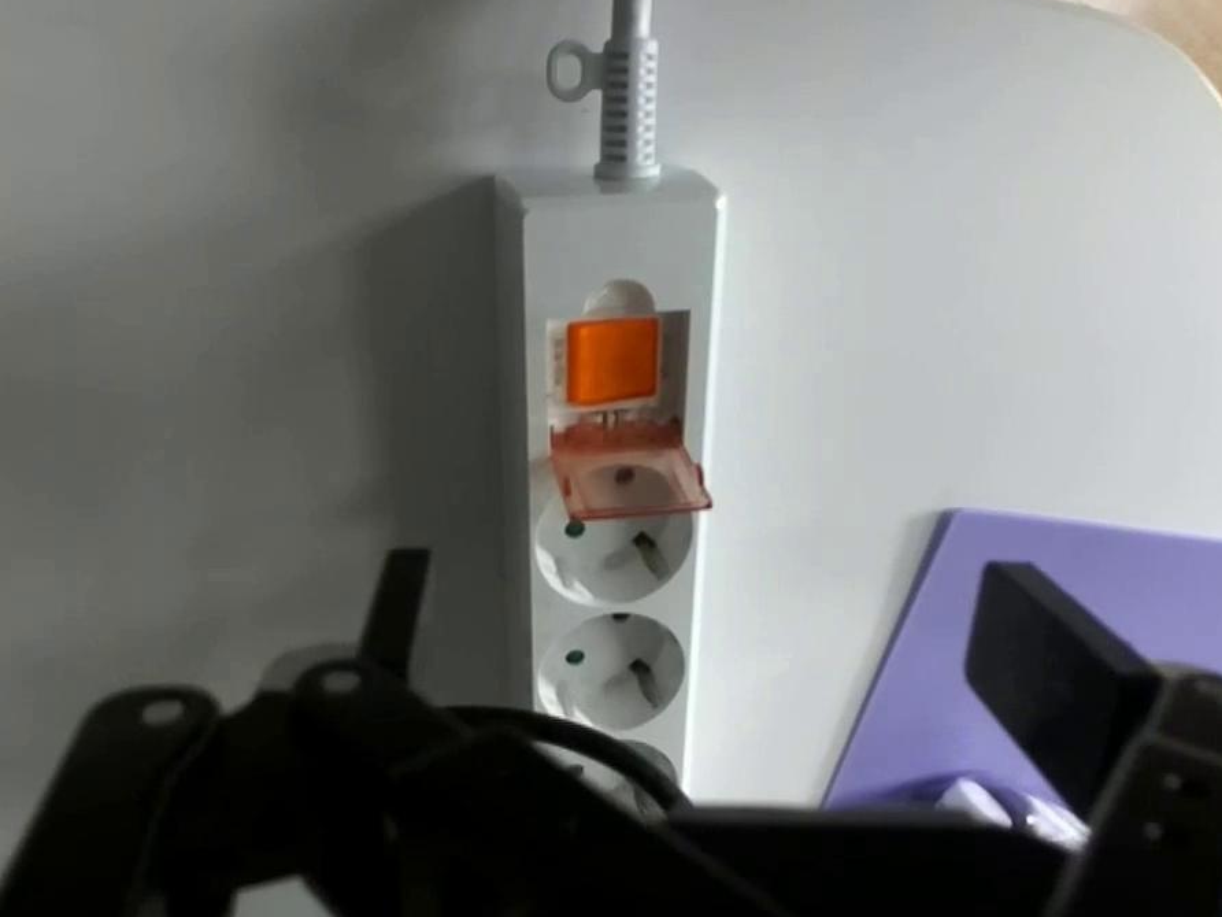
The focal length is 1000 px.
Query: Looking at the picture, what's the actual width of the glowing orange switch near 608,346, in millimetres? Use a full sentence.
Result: A grasp on the glowing orange switch near 608,346 requires a jaw opening of about 22 mm.
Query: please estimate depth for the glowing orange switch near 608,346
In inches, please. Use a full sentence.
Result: In this image, the depth of the glowing orange switch near 608,346 is roughly 9.3 in.
